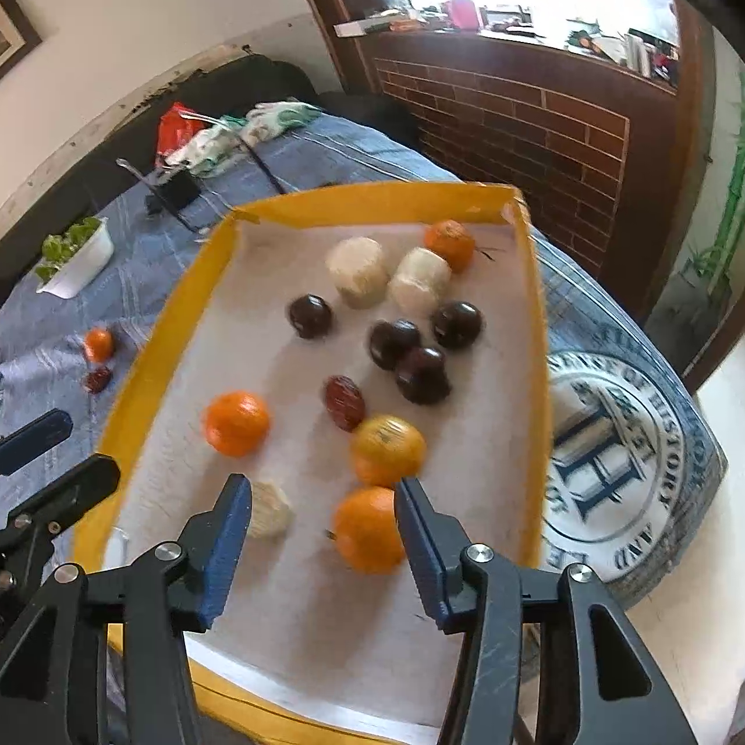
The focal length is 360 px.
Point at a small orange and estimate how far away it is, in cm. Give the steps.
Location: (237, 420)
Edge pixels: (236, 391), (236, 456)
Size in pixels = 456 - 391 = 65 px
Actual size: about 3.5 cm
Distance = focal length * actual size / size in pixels = 360 * 3.5 / 65 = 19.4 cm
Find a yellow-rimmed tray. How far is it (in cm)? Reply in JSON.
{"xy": [259, 260], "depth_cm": 28.6}
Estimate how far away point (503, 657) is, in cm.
4.3
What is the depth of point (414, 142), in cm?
102.6
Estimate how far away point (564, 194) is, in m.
0.622
